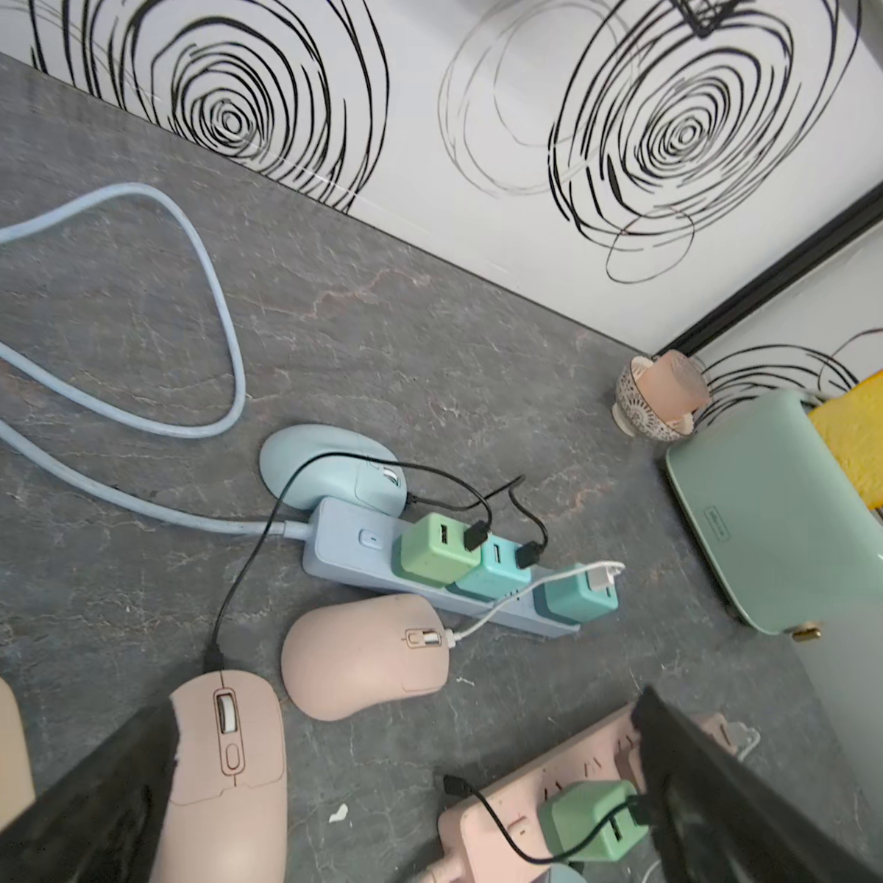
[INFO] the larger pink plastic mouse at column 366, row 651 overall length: 107 mm
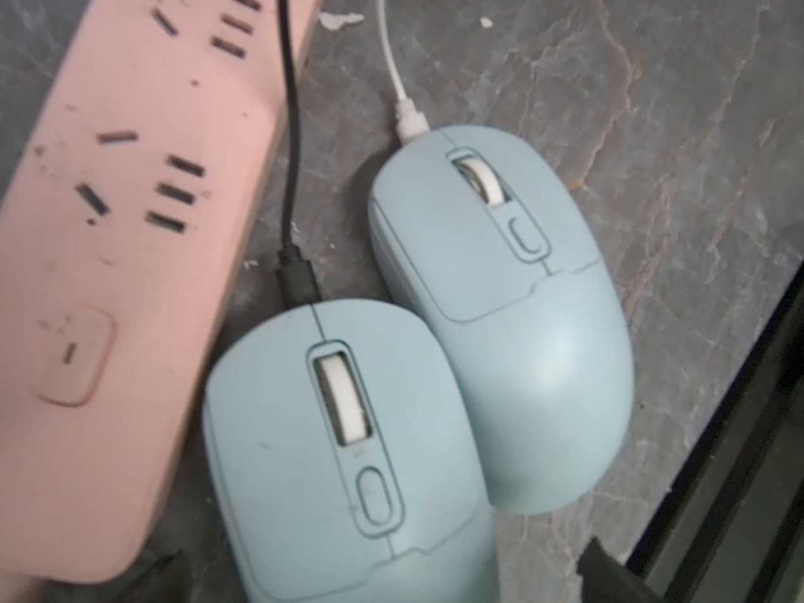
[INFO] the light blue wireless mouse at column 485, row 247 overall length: 101 mm
